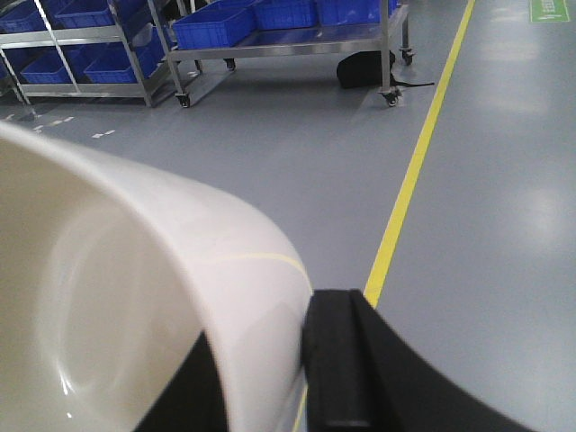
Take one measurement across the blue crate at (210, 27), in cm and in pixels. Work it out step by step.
Actual size ~ 48.6 cm
Endpoints: (174, 30), (252, 25)
Size in pixels = sqrt((252 - 174)**2 + (30 - 25)**2) = 78 px
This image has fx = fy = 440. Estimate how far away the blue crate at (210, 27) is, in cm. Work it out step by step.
Depth = focal length * actual size / size in pixels = 440 * 48.6 / 78 = 274.2 cm
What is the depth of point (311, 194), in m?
1.925
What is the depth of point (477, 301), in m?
1.341
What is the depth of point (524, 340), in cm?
121.4
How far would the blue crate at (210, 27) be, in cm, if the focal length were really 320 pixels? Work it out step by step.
Depth = focal length * actual size / size in pixels = 320 * 48.6 / 78 = 199.4 cm
